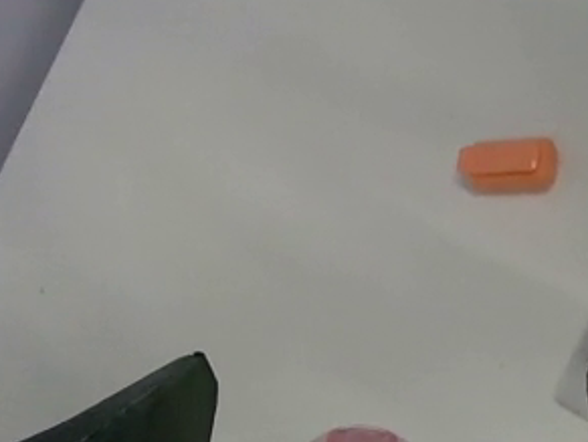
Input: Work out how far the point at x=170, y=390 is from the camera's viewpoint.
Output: 12.9 cm
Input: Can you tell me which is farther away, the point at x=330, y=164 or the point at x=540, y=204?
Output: the point at x=330, y=164
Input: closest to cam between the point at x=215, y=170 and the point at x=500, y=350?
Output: the point at x=500, y=350
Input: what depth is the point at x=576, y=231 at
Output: 34.4 cm
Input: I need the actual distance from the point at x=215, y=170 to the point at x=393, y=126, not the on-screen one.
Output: 12.0 cm
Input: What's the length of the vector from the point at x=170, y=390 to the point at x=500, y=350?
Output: 25.1 cm
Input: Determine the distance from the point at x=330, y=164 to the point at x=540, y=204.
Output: 12.5 cm
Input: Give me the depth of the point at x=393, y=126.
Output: 42.2 cm
